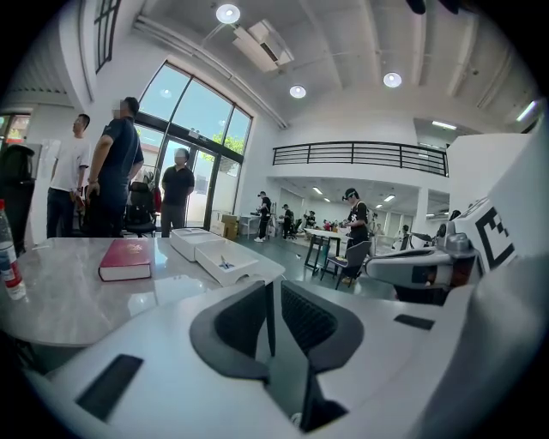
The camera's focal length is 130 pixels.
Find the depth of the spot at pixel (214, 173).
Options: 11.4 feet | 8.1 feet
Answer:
11.4 feet
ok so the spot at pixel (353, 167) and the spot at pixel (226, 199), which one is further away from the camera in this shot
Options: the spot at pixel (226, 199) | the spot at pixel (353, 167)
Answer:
the spot at pixel (226, 199)
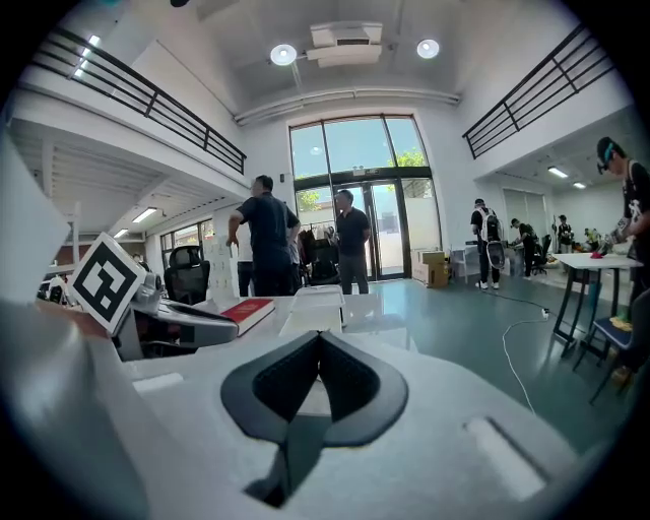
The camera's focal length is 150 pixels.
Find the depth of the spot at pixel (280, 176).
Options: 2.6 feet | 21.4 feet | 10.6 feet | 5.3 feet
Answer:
10.6 feet
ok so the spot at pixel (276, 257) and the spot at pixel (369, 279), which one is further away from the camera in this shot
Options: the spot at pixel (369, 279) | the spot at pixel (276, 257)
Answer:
the spot at pixel (369, 279)
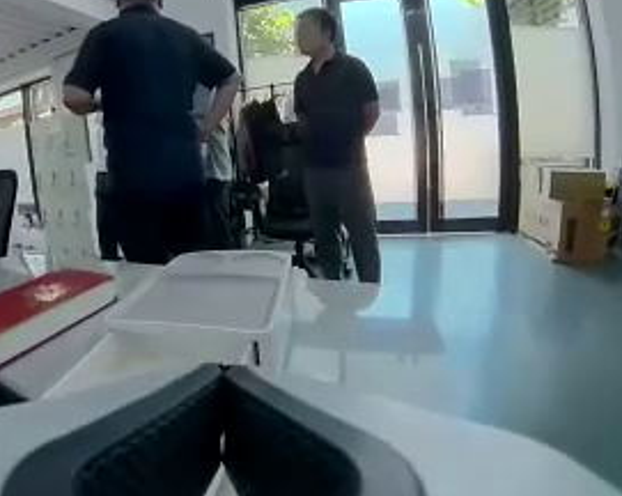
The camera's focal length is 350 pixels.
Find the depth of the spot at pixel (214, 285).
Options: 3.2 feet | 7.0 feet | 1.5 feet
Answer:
1.5 feet
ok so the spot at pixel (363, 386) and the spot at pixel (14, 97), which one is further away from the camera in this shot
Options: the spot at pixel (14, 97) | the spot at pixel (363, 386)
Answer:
the spot at pixel (14, 97)
